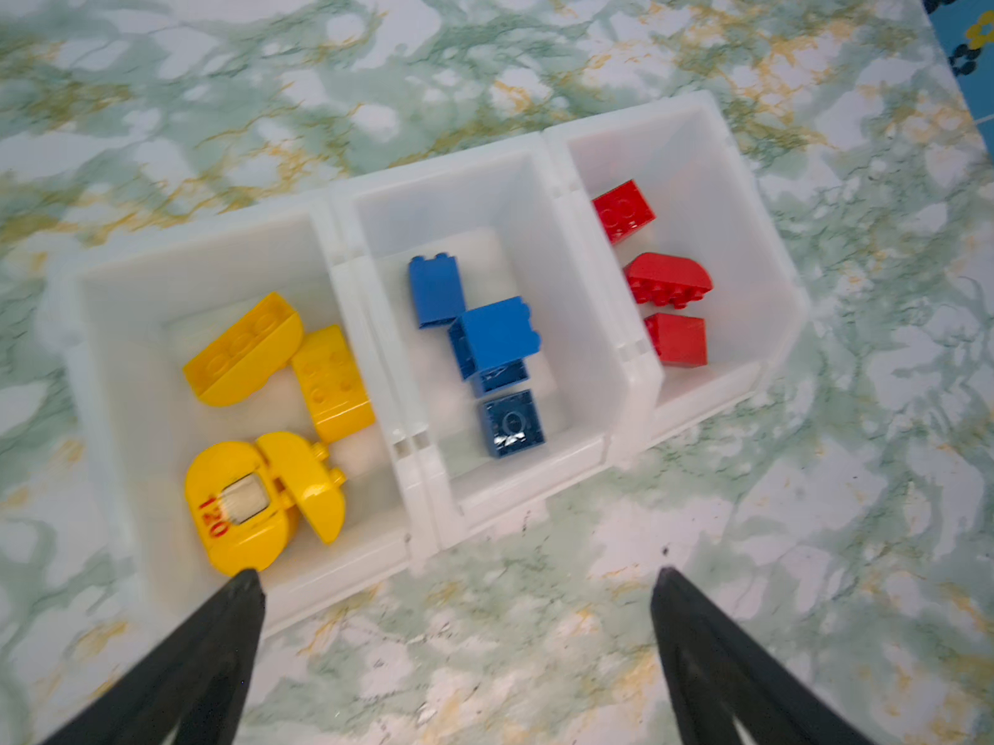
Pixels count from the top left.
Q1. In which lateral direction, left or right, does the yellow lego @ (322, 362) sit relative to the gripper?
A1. Left

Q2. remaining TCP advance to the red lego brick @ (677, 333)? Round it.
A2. Around 20 centimeters

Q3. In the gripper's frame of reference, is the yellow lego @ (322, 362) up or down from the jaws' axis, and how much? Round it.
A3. Down by 3 centimeters

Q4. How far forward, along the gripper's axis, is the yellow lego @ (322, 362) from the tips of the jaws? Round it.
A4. Around 15 centimeters

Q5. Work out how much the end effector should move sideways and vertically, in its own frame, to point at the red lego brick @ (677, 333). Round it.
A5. Right by 16 centimeters, then down by 3 centimeters

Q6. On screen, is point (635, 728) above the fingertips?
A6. No

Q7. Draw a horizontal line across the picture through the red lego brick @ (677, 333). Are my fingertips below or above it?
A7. Below

